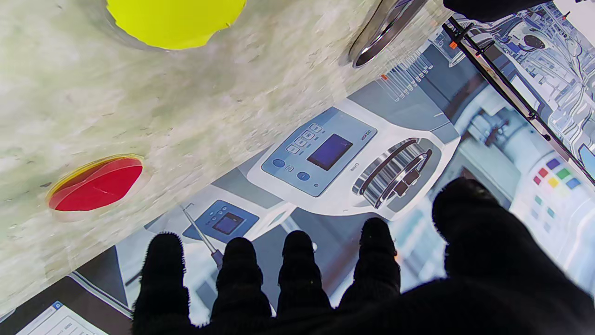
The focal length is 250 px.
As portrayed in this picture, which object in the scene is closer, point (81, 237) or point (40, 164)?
point (40, 164)

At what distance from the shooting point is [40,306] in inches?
17.06

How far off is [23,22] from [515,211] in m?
1.188

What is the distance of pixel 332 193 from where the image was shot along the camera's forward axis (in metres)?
0.653

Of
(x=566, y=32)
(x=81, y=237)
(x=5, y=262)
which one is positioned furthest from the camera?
(x=566, y=32)

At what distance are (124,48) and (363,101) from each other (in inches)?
30.69

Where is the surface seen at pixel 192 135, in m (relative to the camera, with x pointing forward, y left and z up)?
(0.290, 0.119, 0.038)

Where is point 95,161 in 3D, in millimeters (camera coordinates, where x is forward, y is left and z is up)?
(212, 169, 6)

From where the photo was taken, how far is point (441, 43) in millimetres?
1076

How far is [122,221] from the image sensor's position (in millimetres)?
374

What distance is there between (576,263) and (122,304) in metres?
1.378

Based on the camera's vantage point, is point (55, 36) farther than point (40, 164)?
No

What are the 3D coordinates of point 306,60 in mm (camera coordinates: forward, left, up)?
(330, -13, 140)

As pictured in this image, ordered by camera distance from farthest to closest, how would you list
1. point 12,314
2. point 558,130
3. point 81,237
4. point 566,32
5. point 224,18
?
1. point 566,32
2. point 558,130
3. point 12,314
4. point 81,237
5. point 224,18

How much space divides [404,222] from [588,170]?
1368 millimetres

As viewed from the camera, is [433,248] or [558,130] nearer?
[433,248]

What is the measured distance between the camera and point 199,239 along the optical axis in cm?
53.9

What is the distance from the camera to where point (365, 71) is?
63.9 cm

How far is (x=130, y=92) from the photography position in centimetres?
17.4

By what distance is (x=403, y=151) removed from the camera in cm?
79.9

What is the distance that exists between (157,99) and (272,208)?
425mm

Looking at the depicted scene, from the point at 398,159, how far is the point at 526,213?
54.6 cm

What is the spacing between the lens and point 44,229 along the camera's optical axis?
246mm
